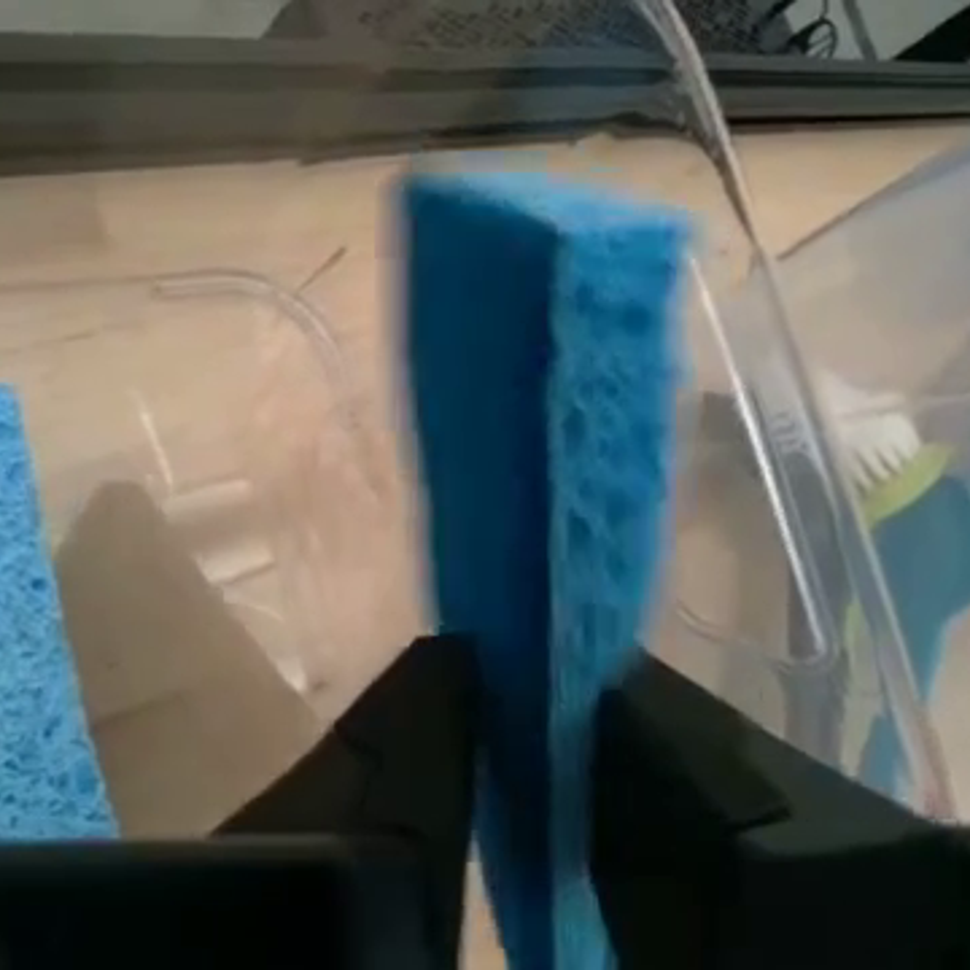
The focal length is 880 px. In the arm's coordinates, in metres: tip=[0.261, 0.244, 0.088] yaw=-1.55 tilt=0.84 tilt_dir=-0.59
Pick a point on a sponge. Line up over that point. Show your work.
Sponge: at (551, 462)
Spot straight below the gripper: (249, 696)
Error right in the image: about -0.017 m (measured parallel to the ground, though from here the point appears right of the landing spot)
Error up in the image: about 0.012 m
Image right, in the arm's axes = (cos(yaw), sin(yaw)) = (cos(-1.55), sin(-1.55)) = (0.021, -1.000)
Image up, in the arm's axes = (-sin(yaw), cos(yaw)) = (1.000, 0.021)
Move = error right * image right + error up * image up = -0.017 * (0.021, -1.000) + 0.012 * (1.000, 0.021) = (0.012, 0.017) m
Goal = tip + move = (0.261, 0.244) + (0.012, 0.017) = (0.273, 0.261) m
Length of the move = sqrt(0.012^2 + 0.017^2) = 0.021 m
Lined up before the move (within 0.02 m)? 0.021 >= 0.02, so no
